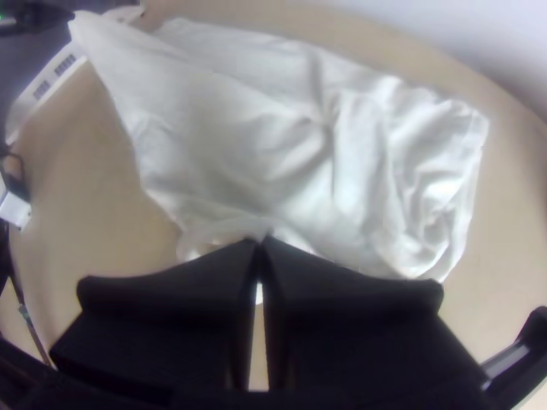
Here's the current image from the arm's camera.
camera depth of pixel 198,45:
354 millimeters.
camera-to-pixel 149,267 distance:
252 millimeters.
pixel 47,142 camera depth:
369 millimeters.
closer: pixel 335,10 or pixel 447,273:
Pixel 447,273.
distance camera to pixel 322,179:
244 millimeters.
